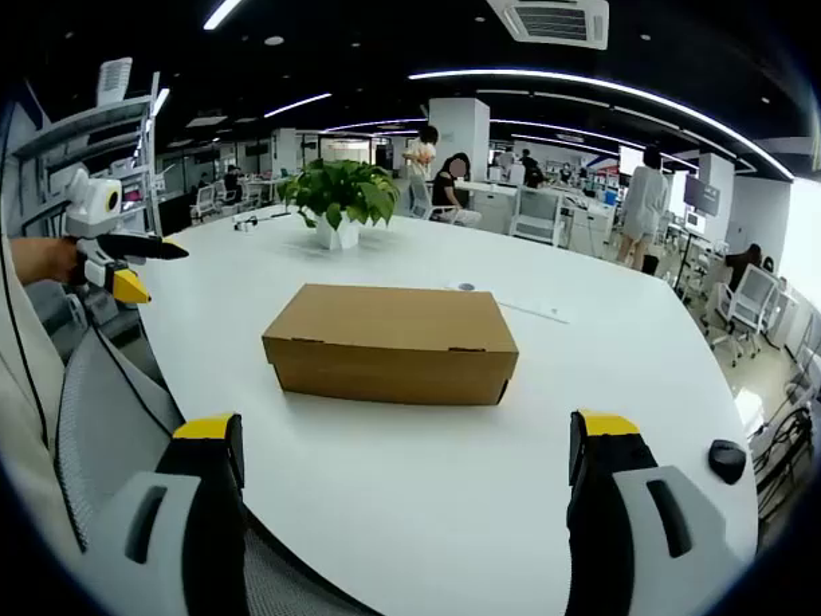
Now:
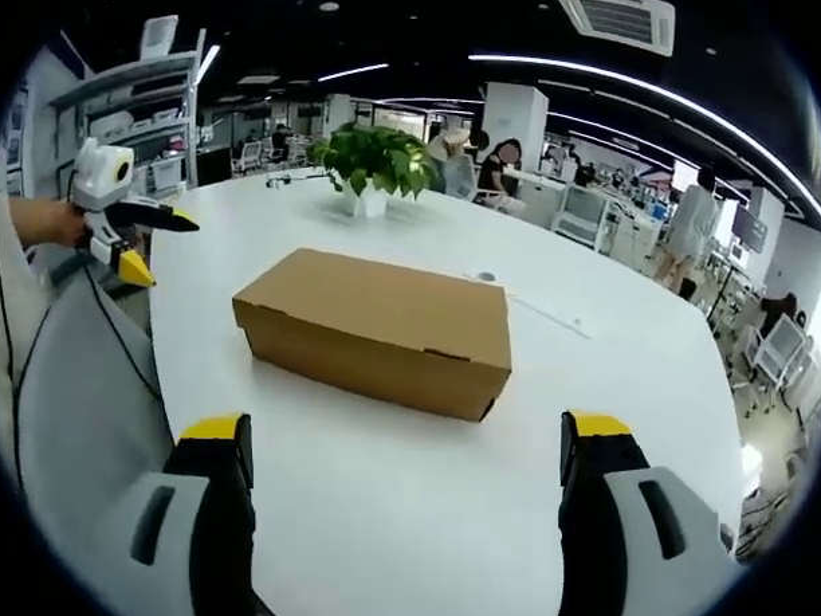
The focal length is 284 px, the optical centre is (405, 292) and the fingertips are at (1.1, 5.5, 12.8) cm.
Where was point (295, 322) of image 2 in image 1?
[331, 348]
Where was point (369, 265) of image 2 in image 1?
[373, 290]
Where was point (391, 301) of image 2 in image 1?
[404, 317]
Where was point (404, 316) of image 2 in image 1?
[420, 327]
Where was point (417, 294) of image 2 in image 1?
[424, 308]
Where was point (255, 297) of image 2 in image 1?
[284, 332]
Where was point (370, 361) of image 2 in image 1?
[399, 369]
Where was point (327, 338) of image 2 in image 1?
[359, 357]
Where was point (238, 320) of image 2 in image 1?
[268, 356]
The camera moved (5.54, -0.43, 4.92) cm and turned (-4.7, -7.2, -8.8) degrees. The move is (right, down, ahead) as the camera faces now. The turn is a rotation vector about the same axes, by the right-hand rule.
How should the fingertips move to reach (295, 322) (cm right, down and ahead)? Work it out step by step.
Same point in image 1: (331, 348)
Lens distortion: small
With the camera's turn undone = (331, 348) rotated by (4.7, 7.2, 8.8) degrees = (363, 314)
Disparity in x = 363 - 295 = 68 px
Pixels from centre = 363 - 405 = -42 px
Depth = (focal length · move right - pixels from centre · move ahead) / disparity = (284 · 5.54 - (-42) · 4.92) / 68 = (1573.36 - (-206.64)) / 68 = 1780 / 68 = 26.2 cm
Right of the camera ≈ -10.7 cm
Down from the camera ≈ 2.9 cm
Offset = (right, down, depth) - fingertips = (-10.7, 2.9, 26.2) - (1.1, 5.5, 12.8) = (-11.8, -2.6, 13.4) cm
Between the fingers? no
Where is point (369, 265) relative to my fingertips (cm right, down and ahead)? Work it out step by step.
Same point in image 1: (373, 290)
Lens distortion: small
With the camera's turn undone = (373, 290) rotated by (4.7, 7.2, 8.8) degrees = (411, 265)
Disparity in x = 411 - 369 = 42 px
Pixels from centre = 411 - 405 = 6 px
Depth = (focal length · move right - pixels from centre · move ahead) / disparity = (284 · 5.54 - 6 · 4.92) / 42 = (1573.36 - 29.52) / 42 = 1543.84 / 42 = 36.8 cm
Right of the camera = (x - centre x) · depth / focal length = (369 - 405) · 36.8 / 284 = -4.7 cm
Down from the camera = (y - centre y) · depth / focal length = (265 - 292) · 36.8 / 284 = -3.5 cm
Offset = (right, down, depth) - fingertips = (-4.7, -3.5, 36.8) - (1.1, 5.5, 12.8) = (-5.8, -9.0, 24.0) cm
Between the fingers? no
